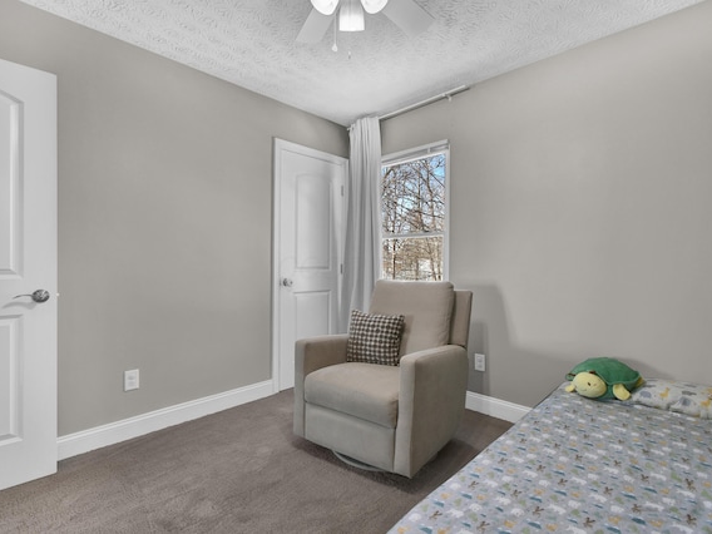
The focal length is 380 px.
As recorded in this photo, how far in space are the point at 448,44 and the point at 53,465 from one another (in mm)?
3172

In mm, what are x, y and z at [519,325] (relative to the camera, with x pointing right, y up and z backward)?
(1107, -394, -2533)

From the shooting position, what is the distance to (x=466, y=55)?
7.89 feet

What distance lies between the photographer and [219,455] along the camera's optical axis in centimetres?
210

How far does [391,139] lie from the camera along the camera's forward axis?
10.9 feet

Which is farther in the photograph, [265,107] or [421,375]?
[265,107]

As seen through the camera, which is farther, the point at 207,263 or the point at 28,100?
the point at 207,263

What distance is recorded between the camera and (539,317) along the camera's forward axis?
2.44 m

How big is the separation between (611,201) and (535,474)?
1.72 metres

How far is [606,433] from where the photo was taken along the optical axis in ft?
4.72

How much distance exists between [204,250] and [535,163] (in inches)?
92.0

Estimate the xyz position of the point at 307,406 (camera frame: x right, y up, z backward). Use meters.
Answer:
(-0.27, -0.79, -2.12)

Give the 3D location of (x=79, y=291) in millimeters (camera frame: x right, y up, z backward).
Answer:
(-1556, -138, -2121)

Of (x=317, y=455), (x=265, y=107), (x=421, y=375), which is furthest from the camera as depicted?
(x=265, y=107)

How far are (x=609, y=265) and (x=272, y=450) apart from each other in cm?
222

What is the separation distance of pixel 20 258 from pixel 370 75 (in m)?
2.35

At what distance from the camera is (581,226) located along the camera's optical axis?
2.28 m

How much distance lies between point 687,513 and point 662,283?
1417mm

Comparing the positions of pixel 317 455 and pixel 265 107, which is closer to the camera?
pixel 317 455

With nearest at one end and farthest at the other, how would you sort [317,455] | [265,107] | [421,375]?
[421,375]
[317,455]
[265,107]

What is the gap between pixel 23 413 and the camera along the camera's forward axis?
1834mm

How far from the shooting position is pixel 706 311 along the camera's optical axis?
1.88m

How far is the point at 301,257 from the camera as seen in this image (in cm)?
329
